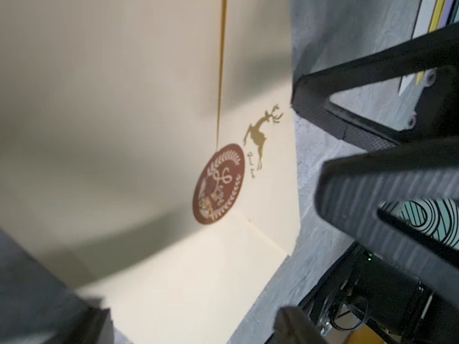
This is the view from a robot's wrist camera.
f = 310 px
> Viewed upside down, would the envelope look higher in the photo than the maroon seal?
no
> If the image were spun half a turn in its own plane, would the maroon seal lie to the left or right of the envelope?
left
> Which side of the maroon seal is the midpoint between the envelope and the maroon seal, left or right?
left
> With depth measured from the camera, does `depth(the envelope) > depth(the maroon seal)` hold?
no
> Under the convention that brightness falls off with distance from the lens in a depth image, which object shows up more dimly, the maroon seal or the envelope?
the maroon seal
